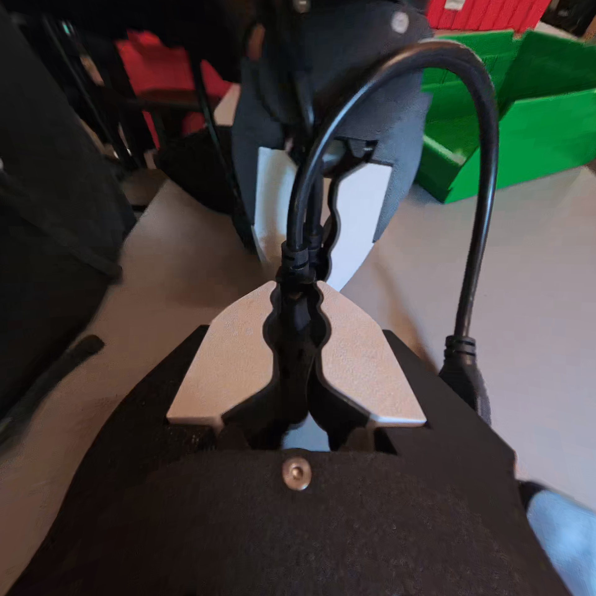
<question>How far does the camera sit from the loose plug located at 464,374? Answer in cm.</question>
<answer>15.1 centimeters</answer>
<question>Distance of the green bin located at 532,129 from camera < 13 centimeters? (yes/no)</question>
<answer>no</answer>
<question>Compute the depth of the spot at 315,82 in camera coordinates. Answer in cm.</question>
<answer>10.9 centimeters</answer>
<question>Where along the depth axis is the spot at 1,33, counting from the camera? Answer in cm.</question>
<answer>15.4 centimeters</answer>
<question>What depth would a depth sensor at the camera report for the table located at 532,290? Answer in cm.</question>
<answer>22.4 centimeters</answer>
<question>how far away is the spot at 385,196 from the camera in this shot
Answer in cm.</question>
<answer>13.6 centimeters</answer>
<question>Please verify whether the lens is less than 20 centimeters from the spot at 320,62. (yes/no)</question>
<answer>yes</answer>
<question>Tell me the distance from the viewpoint to the spot at 114,379. Answer in cm.</question>
<answer>17.0 centimeters</answer>
